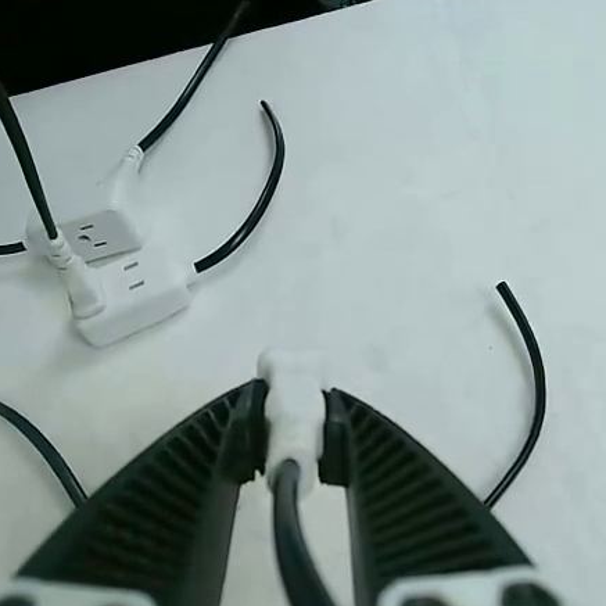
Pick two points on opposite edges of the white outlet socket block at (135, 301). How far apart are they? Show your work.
True span ≈ 3.2 cm
Opposite edges: (118, 260), (146, 326)
Span in pixels = √((146 − 118)² + (326 − 260)²) = 72 px
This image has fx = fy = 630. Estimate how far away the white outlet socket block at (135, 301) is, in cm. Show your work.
Depth = focal length × true span / span in pixels = 630 × 3.2 / 72 = 28.0 cm
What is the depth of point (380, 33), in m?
0.358
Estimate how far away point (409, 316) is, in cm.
25.9
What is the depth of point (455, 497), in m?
0.096
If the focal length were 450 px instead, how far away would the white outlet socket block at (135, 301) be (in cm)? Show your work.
Depth = focal length × true span / span in pixels = 450 × 3.2 / 72 = 20.0 cm
